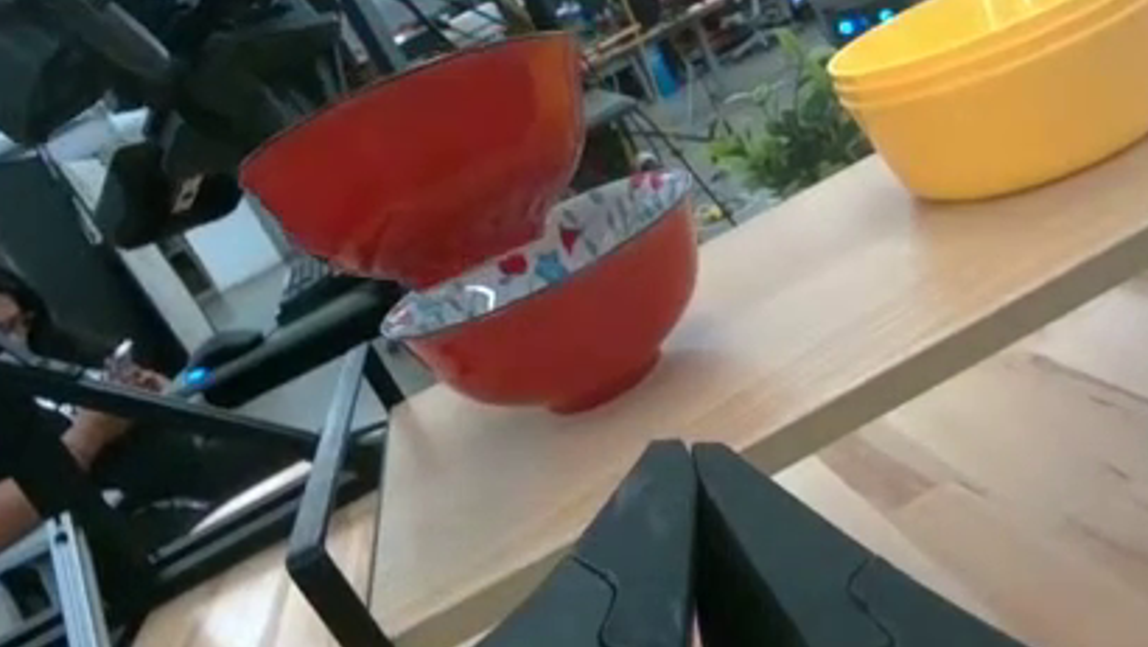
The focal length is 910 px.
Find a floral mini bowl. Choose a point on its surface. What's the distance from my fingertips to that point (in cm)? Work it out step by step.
Where the fingertips would meet: at (689, 470), depth ~ 10.9 cm
Floral mini bowl: at (536, 329), depth ~ 27.2 cm
Ahead = object depth - fingertip depth = 27.2 - 10.9 = 16.3 cm
Right of the fingertips ~ -3.0 cm
Down from the fingertips ~ -1.4 cm
Distance = sqrt(ahead**2 + right**2 + down**2) = sqrt(16.3**2 + (-3.0)**2 + (-1.4)**2) = 16.6 cm
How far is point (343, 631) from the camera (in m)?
0.240
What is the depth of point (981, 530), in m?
0.394
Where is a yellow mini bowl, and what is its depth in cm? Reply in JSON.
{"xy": [953, 68], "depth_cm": 29.2}
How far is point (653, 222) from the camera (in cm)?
28.2
